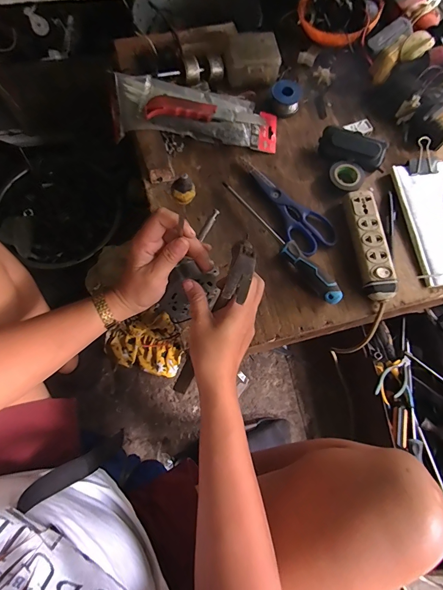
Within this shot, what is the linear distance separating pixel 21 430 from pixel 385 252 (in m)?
0.552

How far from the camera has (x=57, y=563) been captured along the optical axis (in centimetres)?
23.5

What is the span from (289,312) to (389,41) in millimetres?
500

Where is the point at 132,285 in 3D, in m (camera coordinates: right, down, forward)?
(-0.098, -0.011, 0.362)

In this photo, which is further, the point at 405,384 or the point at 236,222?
the point at 405,384

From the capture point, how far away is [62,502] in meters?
0.328

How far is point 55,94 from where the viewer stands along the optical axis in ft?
2.548

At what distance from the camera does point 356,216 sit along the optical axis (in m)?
0.510

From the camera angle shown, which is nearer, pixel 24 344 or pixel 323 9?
pixel 24 344

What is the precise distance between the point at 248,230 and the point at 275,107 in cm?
24.9

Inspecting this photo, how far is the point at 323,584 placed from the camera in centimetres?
31.3

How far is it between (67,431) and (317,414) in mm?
538

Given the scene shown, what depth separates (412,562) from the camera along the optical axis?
0.302m

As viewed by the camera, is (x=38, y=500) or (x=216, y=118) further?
(x=216, y=118)

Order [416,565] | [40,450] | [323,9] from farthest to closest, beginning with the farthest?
[323,9], [40,450], [416,565]

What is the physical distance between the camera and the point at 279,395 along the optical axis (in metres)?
0.772

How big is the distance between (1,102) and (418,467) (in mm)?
1056

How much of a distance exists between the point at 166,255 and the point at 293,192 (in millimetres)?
300

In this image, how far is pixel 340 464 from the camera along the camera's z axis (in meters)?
0.351

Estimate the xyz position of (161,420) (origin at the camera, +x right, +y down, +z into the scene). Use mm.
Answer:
(-135, 284, 749)

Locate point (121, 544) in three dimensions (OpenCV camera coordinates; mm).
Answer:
(-100, 251, 332)

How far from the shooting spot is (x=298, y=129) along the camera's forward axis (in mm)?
598

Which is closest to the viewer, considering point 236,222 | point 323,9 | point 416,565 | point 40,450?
point 416,565
